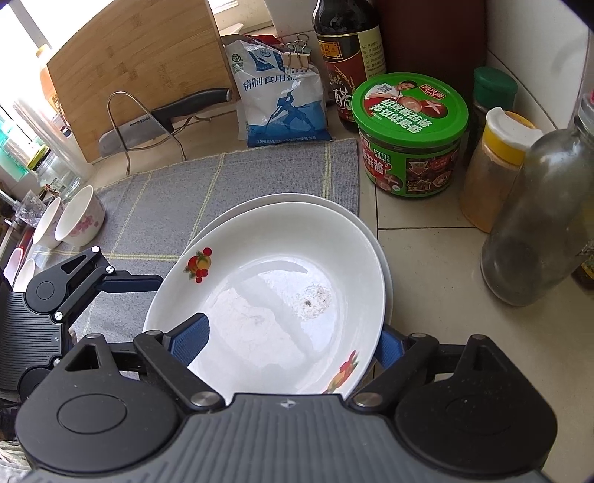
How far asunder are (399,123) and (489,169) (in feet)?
0.260

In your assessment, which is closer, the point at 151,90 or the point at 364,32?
the point at 364,32

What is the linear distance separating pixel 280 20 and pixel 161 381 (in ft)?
1.341

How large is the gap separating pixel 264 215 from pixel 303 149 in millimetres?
165

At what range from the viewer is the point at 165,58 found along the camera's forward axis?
29.3 cm

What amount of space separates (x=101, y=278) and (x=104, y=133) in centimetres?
35.3

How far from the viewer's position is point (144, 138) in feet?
1.257

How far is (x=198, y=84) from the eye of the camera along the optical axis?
0.319 metres

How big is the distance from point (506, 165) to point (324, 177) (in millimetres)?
180

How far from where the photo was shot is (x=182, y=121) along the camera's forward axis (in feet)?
1.240

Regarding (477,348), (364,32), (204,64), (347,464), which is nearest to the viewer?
(347,464)

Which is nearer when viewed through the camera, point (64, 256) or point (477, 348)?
point (477, 348)

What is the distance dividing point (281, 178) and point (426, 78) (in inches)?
7.45

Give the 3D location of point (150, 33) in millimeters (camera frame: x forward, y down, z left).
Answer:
(264, -313, 194)

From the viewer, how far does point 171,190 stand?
0.359 m

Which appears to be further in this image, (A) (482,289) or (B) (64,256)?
(B) (64,256)

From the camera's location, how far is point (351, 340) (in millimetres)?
128

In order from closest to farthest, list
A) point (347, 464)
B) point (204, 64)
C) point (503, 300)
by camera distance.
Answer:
point (347, 464), point (503, 300), point (204, 64)

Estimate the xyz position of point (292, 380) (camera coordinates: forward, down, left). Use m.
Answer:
(0.141, 0.069, -0.003)

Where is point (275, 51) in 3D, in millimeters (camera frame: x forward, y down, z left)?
(273, -247, 14)

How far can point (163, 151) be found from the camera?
0.432 meters

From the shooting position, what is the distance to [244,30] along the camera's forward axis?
0.355m

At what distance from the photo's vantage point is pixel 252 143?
1.117 ft
